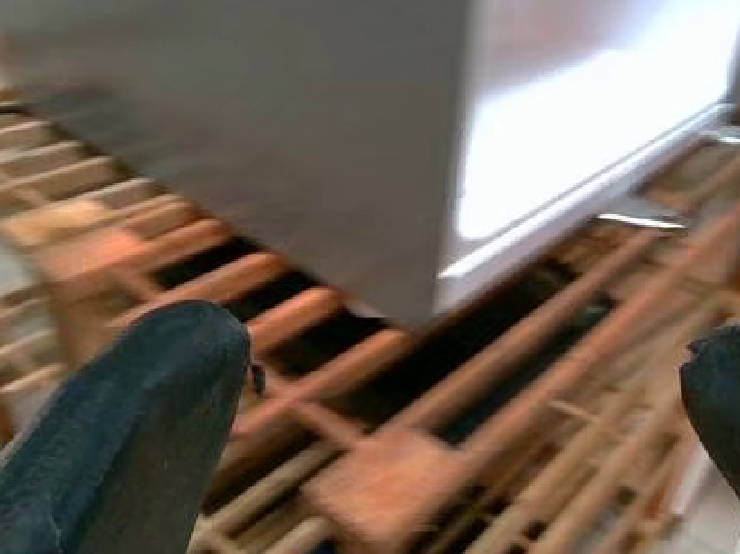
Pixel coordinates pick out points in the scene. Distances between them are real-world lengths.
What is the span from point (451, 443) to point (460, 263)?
81mm

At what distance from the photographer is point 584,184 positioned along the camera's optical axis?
430 millimetres

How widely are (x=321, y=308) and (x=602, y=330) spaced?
142 millimetres

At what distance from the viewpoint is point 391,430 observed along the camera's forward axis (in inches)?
10.96

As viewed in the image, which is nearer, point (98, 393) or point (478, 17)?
point (98, 393)

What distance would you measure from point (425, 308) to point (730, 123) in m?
0.384

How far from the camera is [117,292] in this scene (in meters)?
0.376

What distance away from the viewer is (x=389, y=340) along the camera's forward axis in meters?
0.322

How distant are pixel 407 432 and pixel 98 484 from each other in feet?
0.730

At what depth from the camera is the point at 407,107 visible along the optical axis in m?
0.287

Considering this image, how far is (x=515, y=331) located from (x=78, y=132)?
0.352 m

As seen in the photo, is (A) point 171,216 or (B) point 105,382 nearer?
(B) point 105,382

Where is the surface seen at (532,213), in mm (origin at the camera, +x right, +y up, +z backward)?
(86, 34, -380)

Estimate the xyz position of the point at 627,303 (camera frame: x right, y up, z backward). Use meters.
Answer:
(0.140, -0.014, -0.385)

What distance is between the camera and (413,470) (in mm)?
265

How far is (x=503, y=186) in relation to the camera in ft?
1.120

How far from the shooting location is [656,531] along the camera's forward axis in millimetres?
842

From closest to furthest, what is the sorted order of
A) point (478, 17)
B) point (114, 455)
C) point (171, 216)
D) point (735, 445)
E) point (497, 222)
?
point (114, 455), point (735, 445), point (478, 17), point (497, 222), point (171, 216)

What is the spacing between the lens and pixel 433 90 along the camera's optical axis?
0.904 ft

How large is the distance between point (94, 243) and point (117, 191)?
6.0 centimetres

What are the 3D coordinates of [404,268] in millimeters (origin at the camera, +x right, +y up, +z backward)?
(16, 4, -325)

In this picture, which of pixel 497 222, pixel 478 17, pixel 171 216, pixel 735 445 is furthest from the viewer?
pixel 171 216

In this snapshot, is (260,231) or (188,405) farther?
(260,231)
